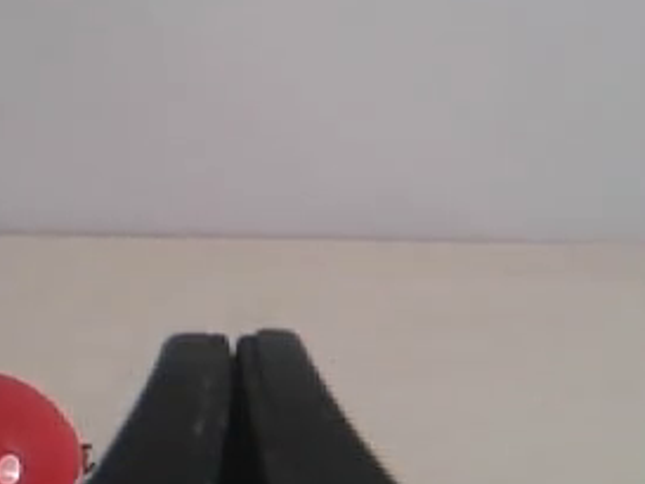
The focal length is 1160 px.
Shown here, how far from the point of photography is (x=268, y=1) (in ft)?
2.195

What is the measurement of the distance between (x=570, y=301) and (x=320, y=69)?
0.190 metres

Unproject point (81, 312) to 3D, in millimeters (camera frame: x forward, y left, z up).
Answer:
(655, 135, -40)

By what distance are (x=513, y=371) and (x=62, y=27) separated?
12.97 inches

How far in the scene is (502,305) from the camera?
2.134 ft

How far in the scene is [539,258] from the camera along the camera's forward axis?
2.293 feet

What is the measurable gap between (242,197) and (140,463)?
64.1cm

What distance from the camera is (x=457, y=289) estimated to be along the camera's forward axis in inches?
26.32

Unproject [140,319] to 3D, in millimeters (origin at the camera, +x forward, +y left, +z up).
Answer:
(645, 100, -43)

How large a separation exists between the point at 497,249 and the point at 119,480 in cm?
63.6

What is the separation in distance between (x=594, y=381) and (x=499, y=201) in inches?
6.38

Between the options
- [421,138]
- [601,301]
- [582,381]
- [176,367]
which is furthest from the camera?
[421,138]

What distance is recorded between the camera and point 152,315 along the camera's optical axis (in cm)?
65.0

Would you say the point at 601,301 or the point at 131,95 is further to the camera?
the point at 131,95

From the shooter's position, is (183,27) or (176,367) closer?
(176,367)

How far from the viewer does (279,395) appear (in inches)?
4.06

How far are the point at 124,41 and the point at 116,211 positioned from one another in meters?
0.115

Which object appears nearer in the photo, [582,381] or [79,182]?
[582,381]

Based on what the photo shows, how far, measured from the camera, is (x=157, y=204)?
738 millimetres

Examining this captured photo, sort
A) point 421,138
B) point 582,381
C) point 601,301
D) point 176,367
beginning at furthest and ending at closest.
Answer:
point 421,138 → point 601,301 → point 582,381 → point 176,367

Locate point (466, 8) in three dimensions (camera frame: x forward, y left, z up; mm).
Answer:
(661, -82, 133)

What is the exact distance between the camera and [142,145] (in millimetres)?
720

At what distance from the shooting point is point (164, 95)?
703 millimetres
